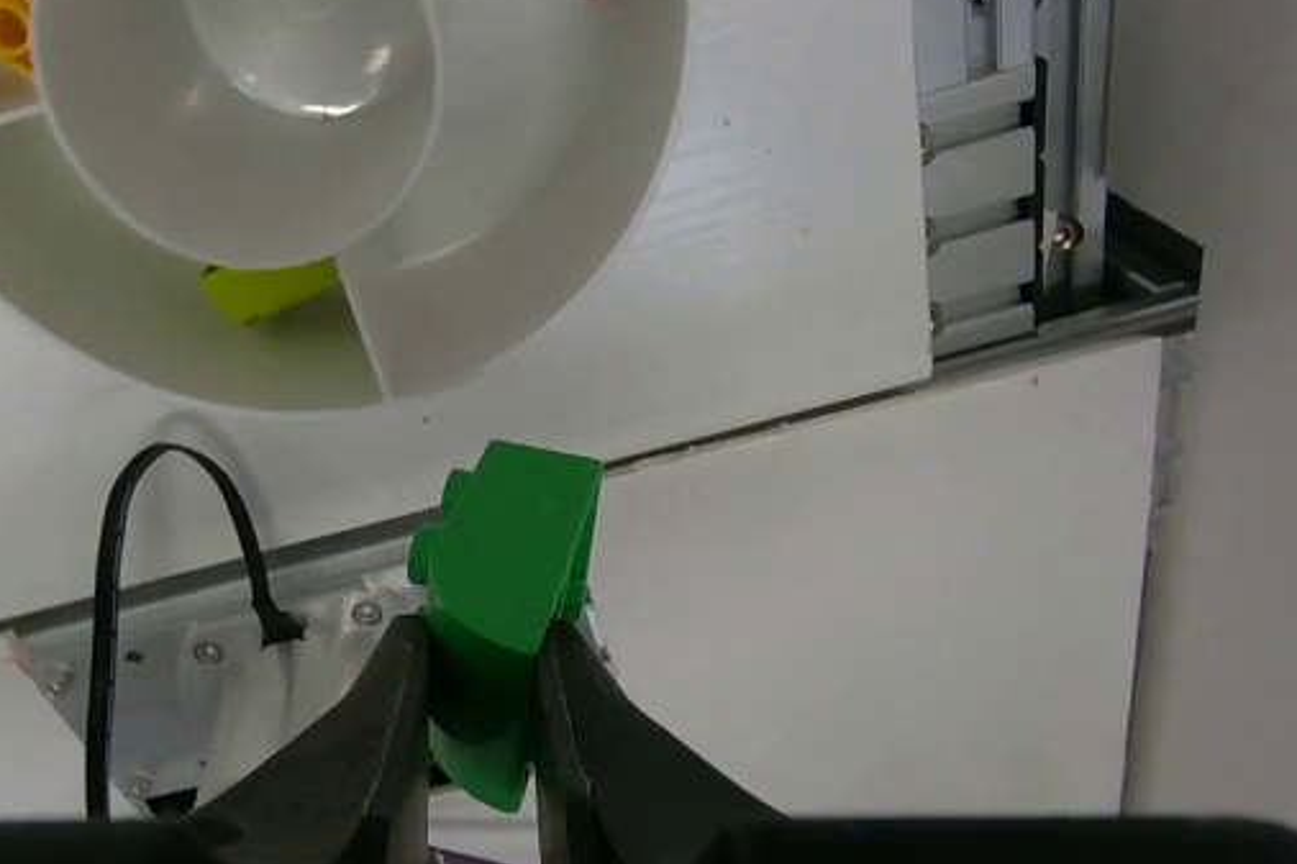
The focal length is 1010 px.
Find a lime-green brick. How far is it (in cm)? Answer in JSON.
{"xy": [267, 288], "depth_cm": 22.2}
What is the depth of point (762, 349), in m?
0.315
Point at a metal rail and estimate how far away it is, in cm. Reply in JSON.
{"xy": [985, 116], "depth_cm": 29.9}
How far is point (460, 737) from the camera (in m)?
0.140
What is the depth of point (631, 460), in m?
0.339
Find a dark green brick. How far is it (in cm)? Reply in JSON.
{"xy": [498, 590], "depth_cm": 13.2}
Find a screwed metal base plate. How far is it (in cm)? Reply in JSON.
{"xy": [203, 655], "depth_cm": 34.2}
